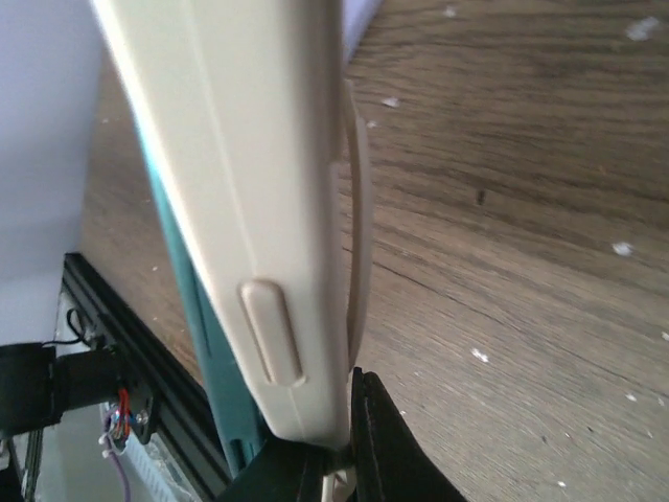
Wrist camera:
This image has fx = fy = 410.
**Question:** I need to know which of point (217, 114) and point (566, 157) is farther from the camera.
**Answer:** point (566, 157)

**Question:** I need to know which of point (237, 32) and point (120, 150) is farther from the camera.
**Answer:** point (120, 150)

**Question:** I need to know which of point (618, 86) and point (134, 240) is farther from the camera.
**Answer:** point (134, 240)

